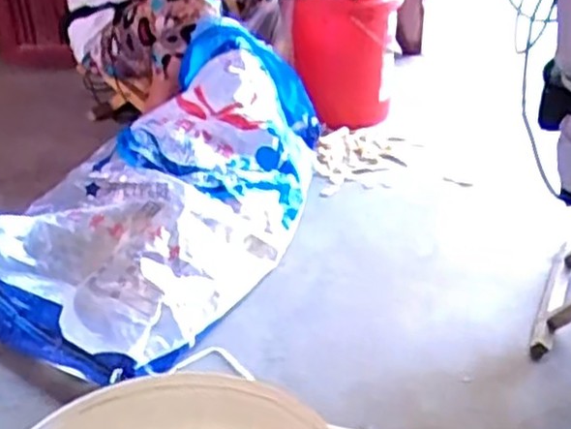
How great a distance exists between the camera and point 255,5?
197.3 cm

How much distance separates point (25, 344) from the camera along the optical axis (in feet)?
3.958

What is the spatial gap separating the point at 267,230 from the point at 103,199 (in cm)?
30.3

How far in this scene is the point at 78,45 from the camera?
1912 millimetres

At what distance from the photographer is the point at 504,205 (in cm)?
155.9

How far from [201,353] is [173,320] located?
0.070 metres

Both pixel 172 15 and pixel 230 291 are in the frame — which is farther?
pixel 172 15

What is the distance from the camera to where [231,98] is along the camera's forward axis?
57.71 inches

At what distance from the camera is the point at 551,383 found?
1.150 metres

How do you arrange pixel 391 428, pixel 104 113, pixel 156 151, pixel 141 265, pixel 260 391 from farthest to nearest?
pixel 104 113 > pixel 156 151 > pixel 141 265 > pixel 391 428 > pixel 260 391

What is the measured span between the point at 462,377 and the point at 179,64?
900mm

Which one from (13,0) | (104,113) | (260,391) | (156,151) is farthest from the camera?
(13,0)

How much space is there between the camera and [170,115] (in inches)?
57.77

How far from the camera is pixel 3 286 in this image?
124.0 cm

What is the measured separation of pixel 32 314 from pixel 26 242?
0.409ft

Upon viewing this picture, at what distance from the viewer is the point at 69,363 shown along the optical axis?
3.759 feet

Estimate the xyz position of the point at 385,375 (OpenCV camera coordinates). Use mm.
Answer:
(151, 242, 1149)

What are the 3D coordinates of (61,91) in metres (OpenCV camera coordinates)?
(-0.602, -0.330, 2.018)

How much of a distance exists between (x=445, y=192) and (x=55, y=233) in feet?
2.783

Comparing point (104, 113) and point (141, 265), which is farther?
point (104, 113)

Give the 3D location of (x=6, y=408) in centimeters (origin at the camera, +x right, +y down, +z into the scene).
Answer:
(-40.5, 28.0, 110.4)

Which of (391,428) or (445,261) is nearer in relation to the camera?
(391,428)

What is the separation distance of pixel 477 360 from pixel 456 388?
6.9 cm
